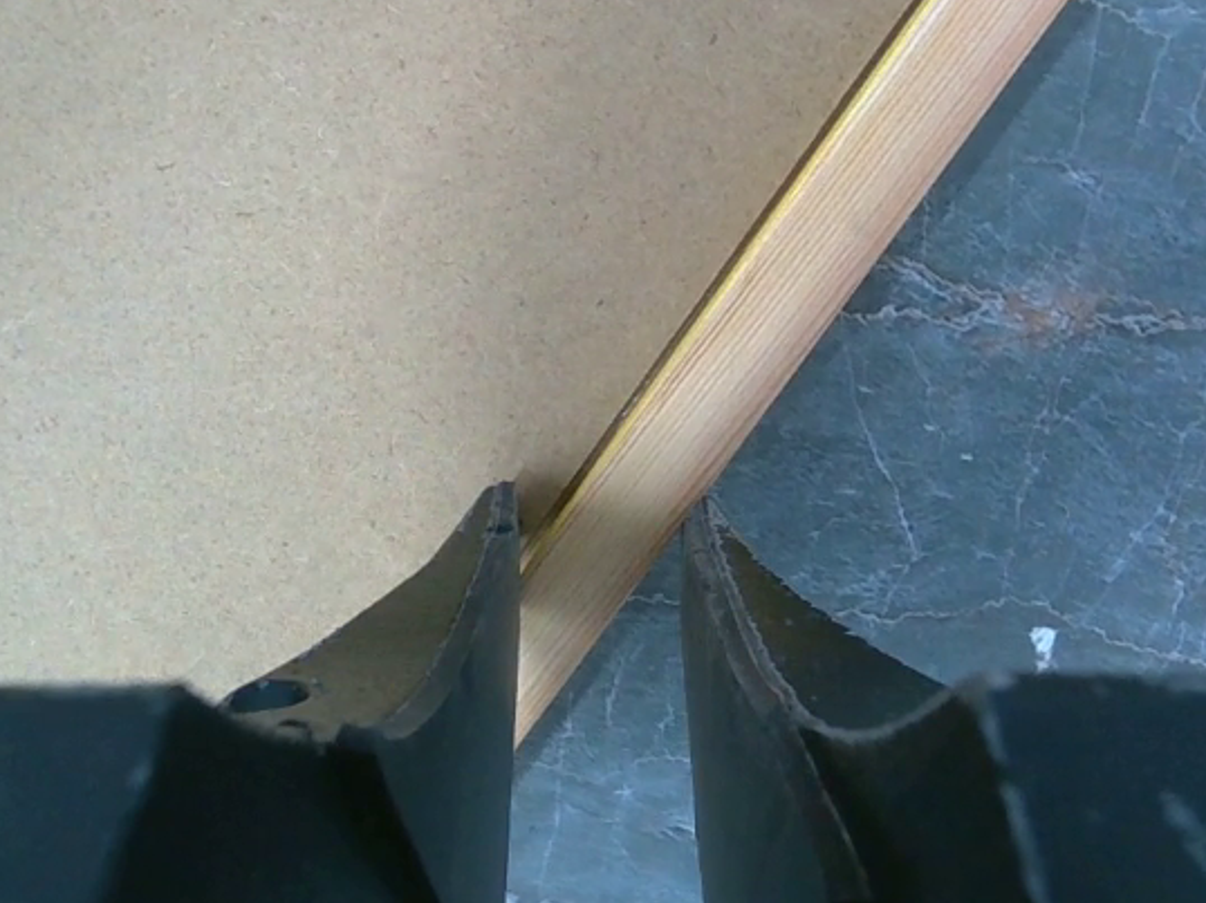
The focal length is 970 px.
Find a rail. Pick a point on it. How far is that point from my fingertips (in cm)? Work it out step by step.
Where the fingertips would meet: at (606, 511), depth ~ 14.9 cm
Rail: at (835, 218), depth ~ 14.4 cm
Ahead = object depth - fingertip depth = 14.4 - 14.9 = -0.5 cm
Right of the fingertips ~ 3.4 cm
Down from the fingertips ~ -4.4 cm
Straight-line distance = sqrt(ahead**2 + right**2 + down**2) = sqrt((-0.5)**2 + 3.4**2 + (-4.4)**2) = 5.6 cm
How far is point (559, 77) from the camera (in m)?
0.147
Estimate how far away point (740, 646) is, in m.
0.087
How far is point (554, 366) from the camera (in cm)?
15.6
